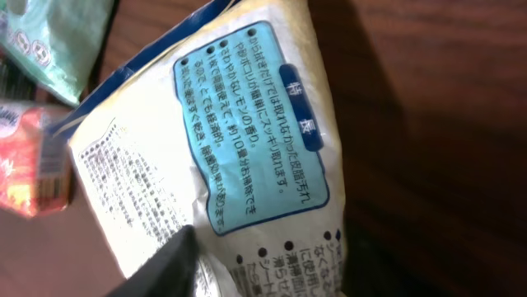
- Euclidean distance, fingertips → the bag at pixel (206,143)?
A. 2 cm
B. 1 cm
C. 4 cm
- C
